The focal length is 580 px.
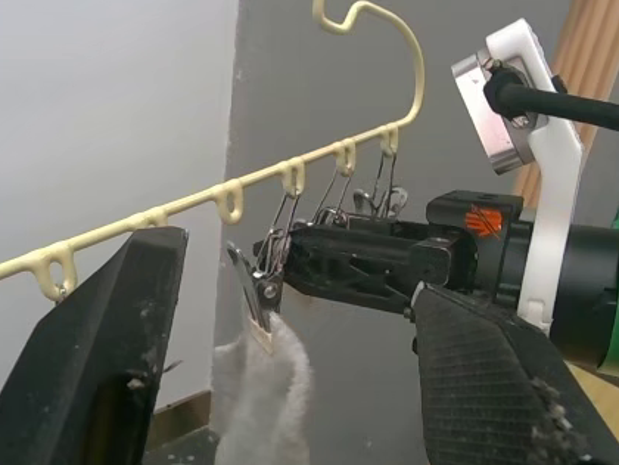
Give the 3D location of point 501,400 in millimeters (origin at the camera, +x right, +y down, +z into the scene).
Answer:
(25, 22, 76)

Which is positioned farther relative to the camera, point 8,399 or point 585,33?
point 585,33

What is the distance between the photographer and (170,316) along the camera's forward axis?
0.257ft

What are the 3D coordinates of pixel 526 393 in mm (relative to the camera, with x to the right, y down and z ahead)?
(27, 20, 73)

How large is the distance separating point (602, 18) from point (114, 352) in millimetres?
820

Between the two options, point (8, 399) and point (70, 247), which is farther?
point (70, 247)

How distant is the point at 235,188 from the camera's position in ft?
0.637

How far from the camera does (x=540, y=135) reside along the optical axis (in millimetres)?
189

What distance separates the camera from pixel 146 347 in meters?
0.070

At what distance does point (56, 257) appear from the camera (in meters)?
0.157

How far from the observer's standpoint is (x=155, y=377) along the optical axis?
0.069 metres

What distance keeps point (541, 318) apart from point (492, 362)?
120 mm

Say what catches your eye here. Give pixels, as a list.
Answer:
- pale yellow clip hanger (159,213)
- metal clip (260,294)
- light grey sock (264,411)

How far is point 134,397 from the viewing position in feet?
0.221

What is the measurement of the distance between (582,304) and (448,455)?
125 millimetres

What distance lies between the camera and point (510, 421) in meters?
0.074

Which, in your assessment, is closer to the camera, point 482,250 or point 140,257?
point 140,257
